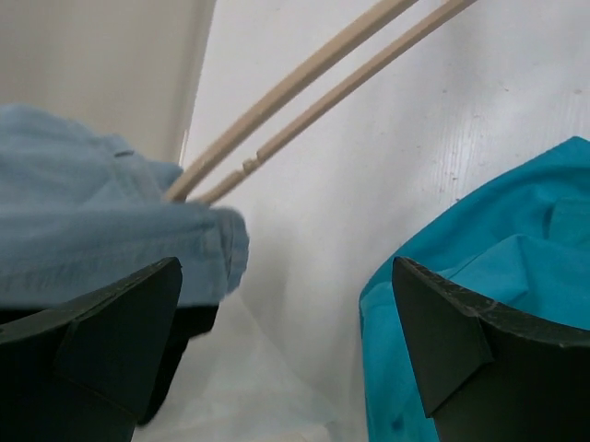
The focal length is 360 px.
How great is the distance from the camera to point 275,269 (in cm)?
50.9

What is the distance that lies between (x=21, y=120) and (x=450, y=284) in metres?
0.34

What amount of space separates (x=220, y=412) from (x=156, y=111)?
1.775 ft

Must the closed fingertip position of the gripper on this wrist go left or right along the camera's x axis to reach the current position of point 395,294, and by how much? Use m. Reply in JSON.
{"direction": "right", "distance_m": 0.044}

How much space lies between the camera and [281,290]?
497 millimetres

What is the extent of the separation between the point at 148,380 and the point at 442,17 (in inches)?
18.43

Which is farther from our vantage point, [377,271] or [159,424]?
[377,271]

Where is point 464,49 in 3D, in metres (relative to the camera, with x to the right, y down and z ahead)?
(0.188, -0.199, 0.402)

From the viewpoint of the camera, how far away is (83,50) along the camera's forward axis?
55.4 centimetres

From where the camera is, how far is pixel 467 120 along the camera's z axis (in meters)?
0.39

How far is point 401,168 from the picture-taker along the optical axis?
424 millimetres

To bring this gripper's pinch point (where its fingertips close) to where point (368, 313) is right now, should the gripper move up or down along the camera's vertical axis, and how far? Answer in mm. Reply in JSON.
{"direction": "down", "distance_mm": 55}

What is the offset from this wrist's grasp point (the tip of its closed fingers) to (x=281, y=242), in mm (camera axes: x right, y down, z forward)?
(-17, 7, 360)

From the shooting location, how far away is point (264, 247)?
528mm

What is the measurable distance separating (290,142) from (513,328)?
0.48 m

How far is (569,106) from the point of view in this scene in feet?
1.11

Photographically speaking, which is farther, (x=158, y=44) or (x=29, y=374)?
(x=158, y=44)

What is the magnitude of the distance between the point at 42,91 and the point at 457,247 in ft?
1.95

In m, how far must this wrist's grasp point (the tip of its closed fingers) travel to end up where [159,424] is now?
0.22

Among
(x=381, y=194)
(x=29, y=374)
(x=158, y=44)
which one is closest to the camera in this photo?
(x=29, y=374)

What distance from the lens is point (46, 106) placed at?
523 millimetres

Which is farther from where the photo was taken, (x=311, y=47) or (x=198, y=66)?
(x=198, y=66)

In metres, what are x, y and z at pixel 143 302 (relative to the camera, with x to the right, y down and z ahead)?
(-0.049, 0.024, 0.114)

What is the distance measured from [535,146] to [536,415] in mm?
361

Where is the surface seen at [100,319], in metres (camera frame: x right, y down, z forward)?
(-0.050, 0.024, 0.090)

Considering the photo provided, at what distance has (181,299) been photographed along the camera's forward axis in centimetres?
28.3

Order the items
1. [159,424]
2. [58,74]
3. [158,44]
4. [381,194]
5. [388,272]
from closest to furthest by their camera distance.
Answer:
[159,424] < [388,272] < [381,194] < [58,74] < [158,44]
